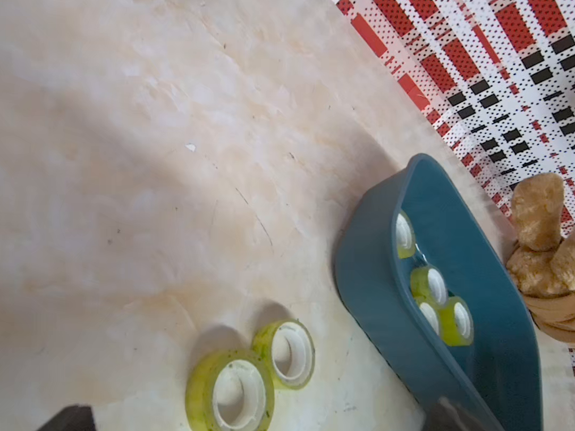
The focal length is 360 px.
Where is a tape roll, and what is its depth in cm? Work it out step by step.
Pixel: (229, 391)
Opposite edges: (185, 400), (273, 400)
Apparent size = 273 − 185 = 88 px
Physical size ≈ 5.0 cm
Distance = focal length × physical size / apparent size = 360 × 5.0 / 88 = 20.5 cm
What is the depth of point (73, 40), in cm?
20.6
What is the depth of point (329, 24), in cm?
42.7
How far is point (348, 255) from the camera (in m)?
0.280
